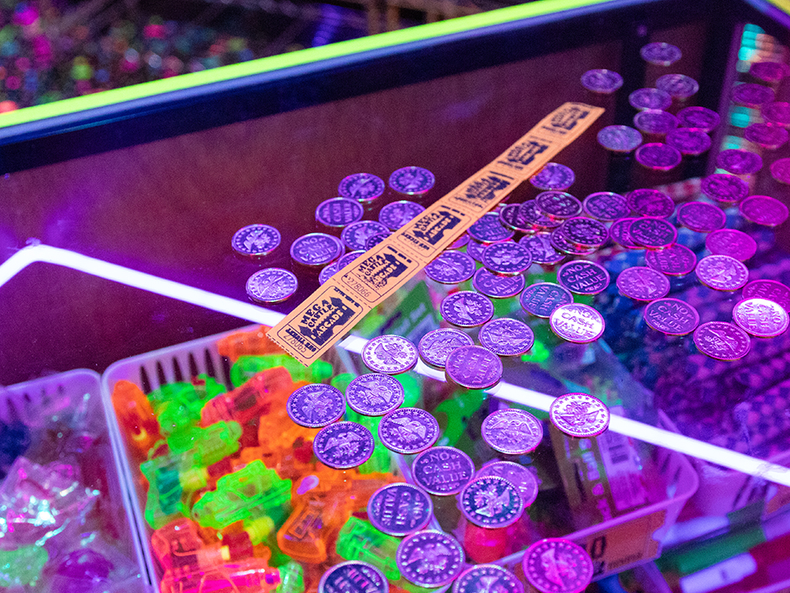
How distant is the spot at (x=736, y=500) from the cardboard ticket stub at (x=423, y=239)?
Answer:
Best guess: 18.6 cm.
In this image, is the purple token at (x=429, y=558) over 70 cm away from the camera? (Y/N)
Answer:
N.
Calculate the distance from the spot at (x=234, y=504) to the purple token at (x=429, y=558).
Answer:
Just about 8.7 cm.
What's the distance between the spot at (x=423, y=472) and the spot at (x=391, y=203)?
Answer:
The distance is about 15.6 cm.
Between the spot at (x=423, y=472) and the spot at (x=391, y=203), what's closest to the camera?
Answer:
It's the spot at (x=423, y=472).
Tell me how far into the scene the cardboard ticket stub sits, measured from the camera.
Answer:
52.9 cm, roughly.
How far into the scene is the spot at (x=234, y=504), counting from the camera?
Answer:
I'd say 45.3 cm.
